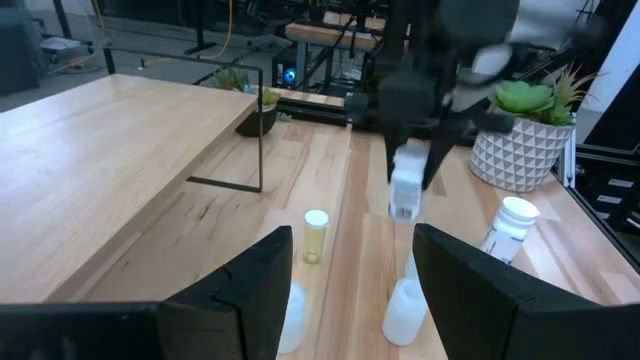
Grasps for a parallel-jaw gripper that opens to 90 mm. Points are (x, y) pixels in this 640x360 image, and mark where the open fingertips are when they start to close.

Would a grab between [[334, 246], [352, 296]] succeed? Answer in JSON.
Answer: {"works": false, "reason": "finger_hits_object"}

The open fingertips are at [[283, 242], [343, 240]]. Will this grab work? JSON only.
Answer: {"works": true}

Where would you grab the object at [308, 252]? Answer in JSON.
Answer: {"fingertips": [[293, 236], [333, 241]]}

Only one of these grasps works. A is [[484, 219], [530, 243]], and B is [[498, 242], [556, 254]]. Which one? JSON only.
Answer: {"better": "A", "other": "misses"}

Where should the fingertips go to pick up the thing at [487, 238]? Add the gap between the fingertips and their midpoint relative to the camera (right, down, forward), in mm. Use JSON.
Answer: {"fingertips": [[485, 216], [536, 240]], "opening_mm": 60, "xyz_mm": [224, 52, 386]}

